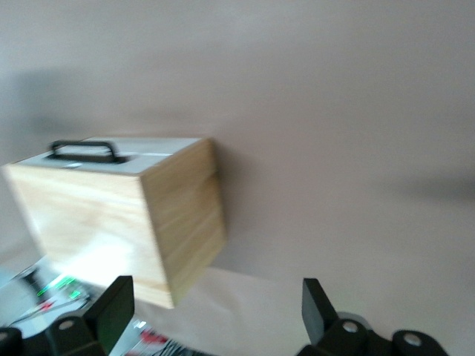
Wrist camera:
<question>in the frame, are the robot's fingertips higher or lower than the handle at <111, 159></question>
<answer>lower</answer>
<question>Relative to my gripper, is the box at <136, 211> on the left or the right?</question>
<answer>left</answer>
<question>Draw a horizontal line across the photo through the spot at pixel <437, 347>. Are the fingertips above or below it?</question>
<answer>above</answer>
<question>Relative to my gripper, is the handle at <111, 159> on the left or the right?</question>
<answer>left</answer>
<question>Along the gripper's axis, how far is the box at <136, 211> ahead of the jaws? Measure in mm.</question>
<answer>about 281 mm</answer>
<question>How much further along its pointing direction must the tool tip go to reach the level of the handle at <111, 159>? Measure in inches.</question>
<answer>about 13.3 in</answer>
